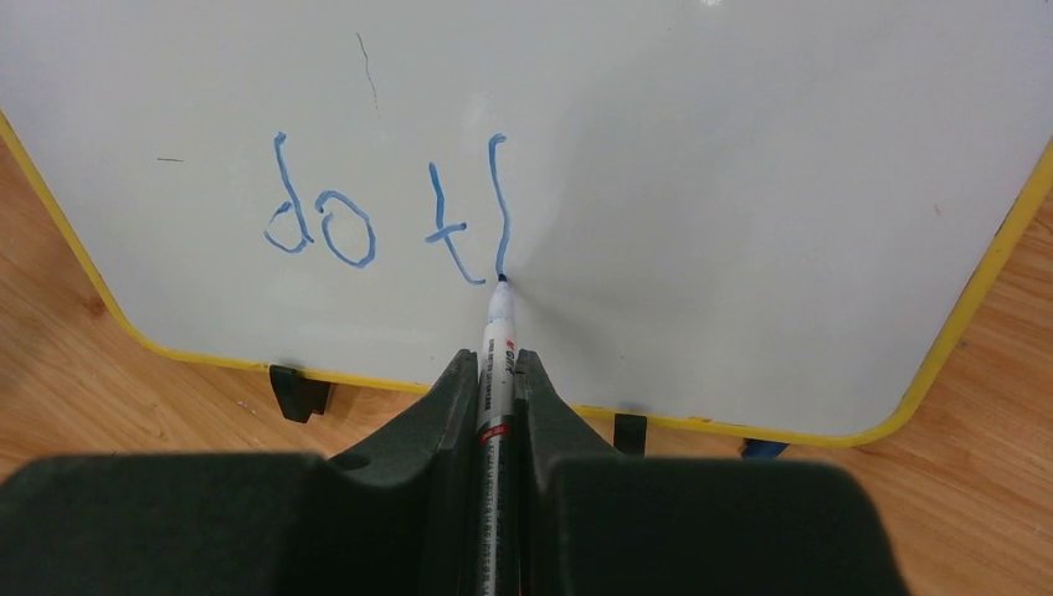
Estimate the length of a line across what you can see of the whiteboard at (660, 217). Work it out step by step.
Actual span ≈ 33.1 cm
Opposite edges: (66, 217), (1002, 217)
Span in the image = 1002 - 66 = 936 px
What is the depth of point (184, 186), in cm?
20.0
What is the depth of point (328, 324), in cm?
22.9
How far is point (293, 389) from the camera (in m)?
0.247
